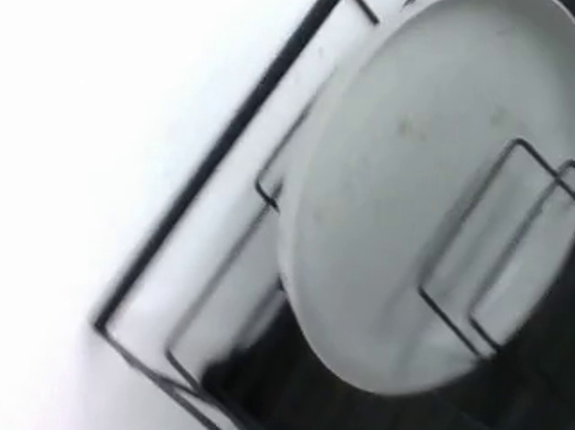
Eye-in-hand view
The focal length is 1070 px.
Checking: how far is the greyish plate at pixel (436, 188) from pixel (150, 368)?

Around 16.8cm, point to point.

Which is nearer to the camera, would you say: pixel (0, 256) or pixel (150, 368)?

It's pixel (0, 256).

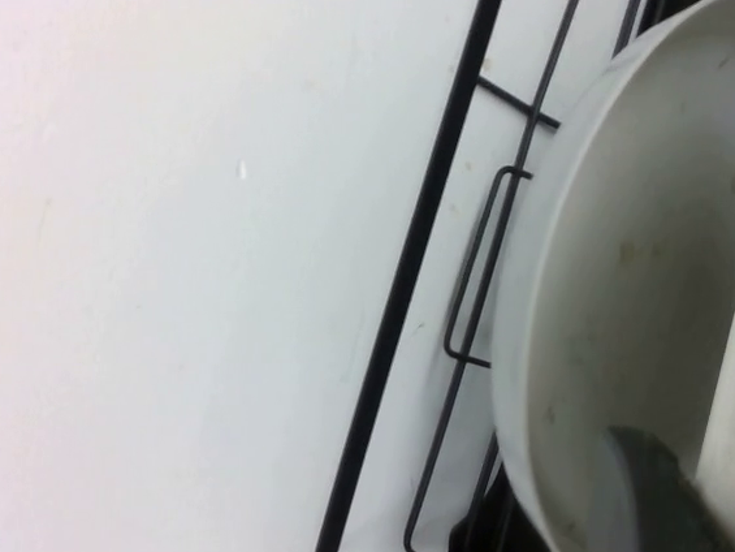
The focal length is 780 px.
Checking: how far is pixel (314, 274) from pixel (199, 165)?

Around 5.9cm, point to point.

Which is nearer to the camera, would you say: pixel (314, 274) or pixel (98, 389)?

It's pixel (98, 389).

